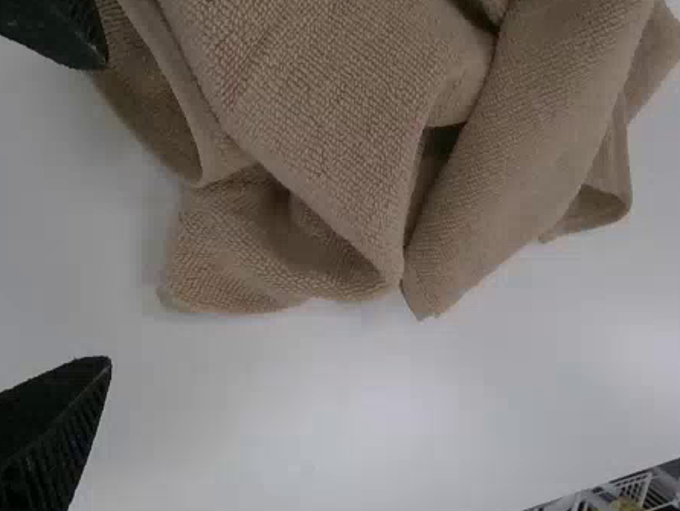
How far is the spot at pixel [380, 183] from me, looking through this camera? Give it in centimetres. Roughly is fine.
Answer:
Around 22 cm.
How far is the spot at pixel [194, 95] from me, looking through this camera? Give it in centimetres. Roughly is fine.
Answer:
Around 20 cm.
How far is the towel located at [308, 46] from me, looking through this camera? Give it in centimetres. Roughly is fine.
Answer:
Around 20 cm.
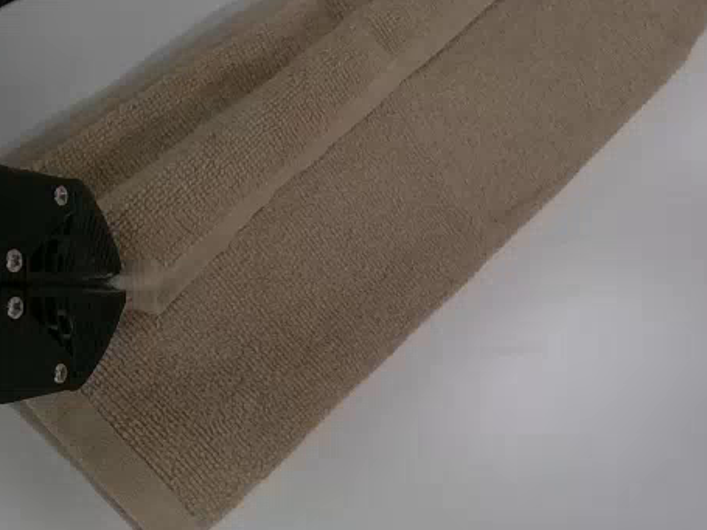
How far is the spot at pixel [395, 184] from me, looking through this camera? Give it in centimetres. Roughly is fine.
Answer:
Around 29 cm.
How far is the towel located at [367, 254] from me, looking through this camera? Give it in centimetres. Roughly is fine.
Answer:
Around 28 cm.
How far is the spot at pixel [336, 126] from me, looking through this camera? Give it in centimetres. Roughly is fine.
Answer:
Around 27 cm.
